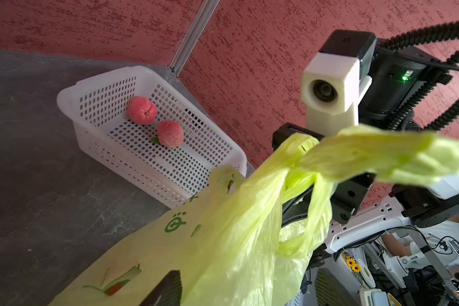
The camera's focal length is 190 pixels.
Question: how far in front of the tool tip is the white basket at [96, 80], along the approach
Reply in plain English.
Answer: Around 312 mm forward.

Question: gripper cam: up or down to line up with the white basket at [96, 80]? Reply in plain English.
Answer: Should be up.

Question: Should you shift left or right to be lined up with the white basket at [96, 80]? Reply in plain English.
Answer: I'm going with left.

